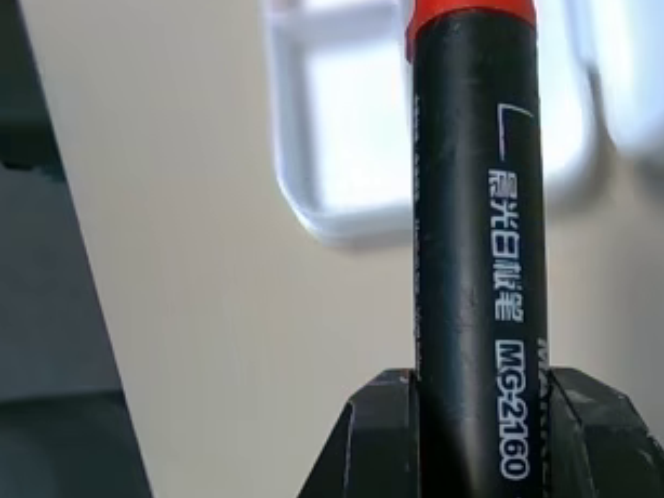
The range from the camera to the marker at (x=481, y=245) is 112 millimetres.
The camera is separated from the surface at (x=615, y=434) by 94 millimetres.
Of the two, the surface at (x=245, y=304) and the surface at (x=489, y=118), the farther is the surface at (x=245, y=304).
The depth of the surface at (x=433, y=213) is 116 millimetres.
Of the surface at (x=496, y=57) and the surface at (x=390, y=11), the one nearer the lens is the surface at (x=496, y=57).
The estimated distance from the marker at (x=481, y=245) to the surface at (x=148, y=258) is 171 millimetres.
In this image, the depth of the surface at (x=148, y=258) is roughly 265 millimetres.
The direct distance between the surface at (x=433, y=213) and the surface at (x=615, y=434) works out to 39 millimetres.
